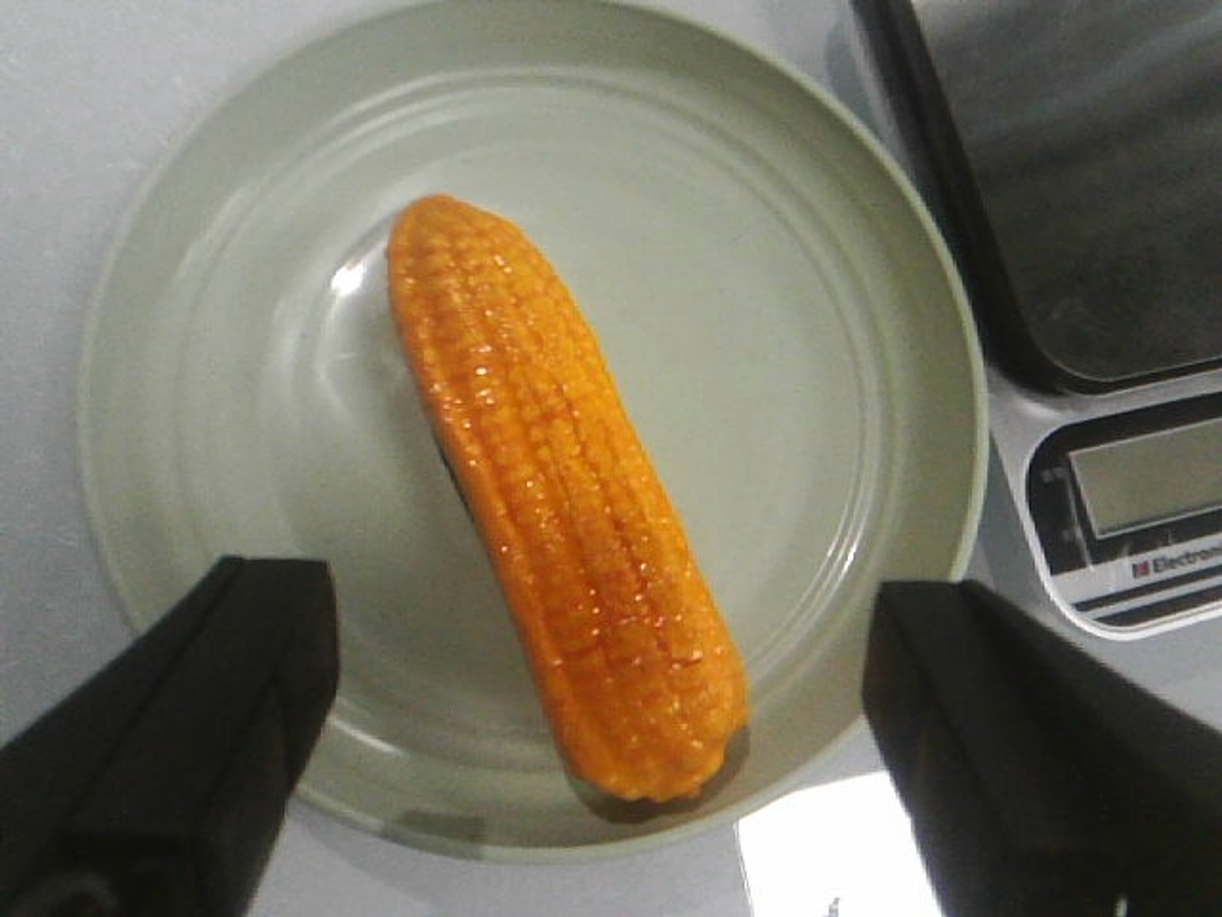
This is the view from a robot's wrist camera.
From where the picture was taken, the plate is about 24.9 cm away.
The corn measures 3.7 cm across.
A ruler laid along the corn would read about 13.5 cm.
The direct distance between the scale at pixel <1058, 125> and the corn at pixel <621, 629> works out to 17.0 cm.
